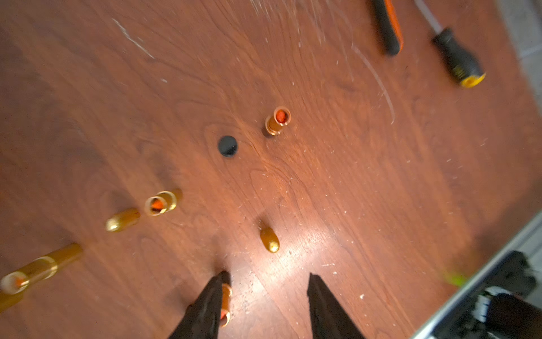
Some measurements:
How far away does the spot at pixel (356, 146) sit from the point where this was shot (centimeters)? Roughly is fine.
27 cm
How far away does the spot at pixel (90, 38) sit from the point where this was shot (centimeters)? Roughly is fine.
21 cm
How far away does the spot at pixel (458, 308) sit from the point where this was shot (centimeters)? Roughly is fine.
30 cm
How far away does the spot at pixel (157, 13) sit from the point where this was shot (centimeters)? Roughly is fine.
22 cm
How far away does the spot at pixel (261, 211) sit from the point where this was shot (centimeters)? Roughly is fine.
24 cm
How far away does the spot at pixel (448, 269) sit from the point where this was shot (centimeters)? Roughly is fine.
30 cm
